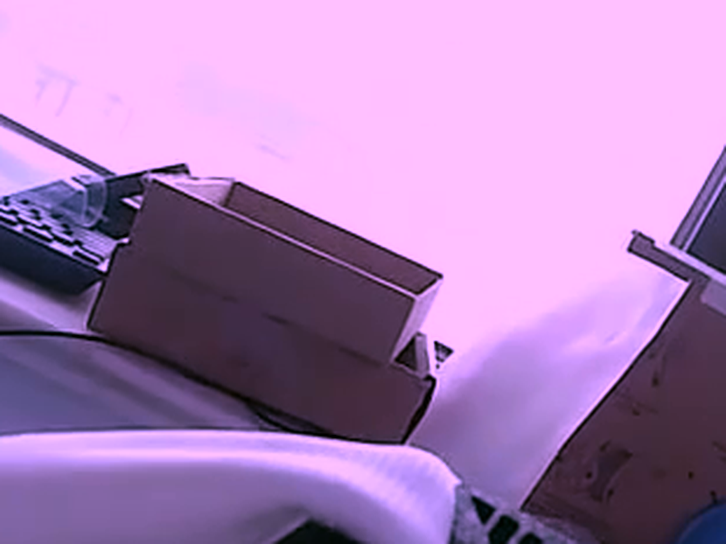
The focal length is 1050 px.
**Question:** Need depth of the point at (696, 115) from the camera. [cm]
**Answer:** 75.7 centimeters

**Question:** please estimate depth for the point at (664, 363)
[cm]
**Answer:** 59.2 centimeters

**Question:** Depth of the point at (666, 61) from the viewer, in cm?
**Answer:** 75.9 centimeters

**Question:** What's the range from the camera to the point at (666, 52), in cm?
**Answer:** 75.8 centimeters

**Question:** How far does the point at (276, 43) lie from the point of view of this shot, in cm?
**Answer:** 82.9 centimeters

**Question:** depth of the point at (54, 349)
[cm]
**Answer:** 53.5 centimeters

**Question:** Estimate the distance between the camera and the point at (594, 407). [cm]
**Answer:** 49.5 centimeters

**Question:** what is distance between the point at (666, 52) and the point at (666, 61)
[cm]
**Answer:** 0.7 centimeters

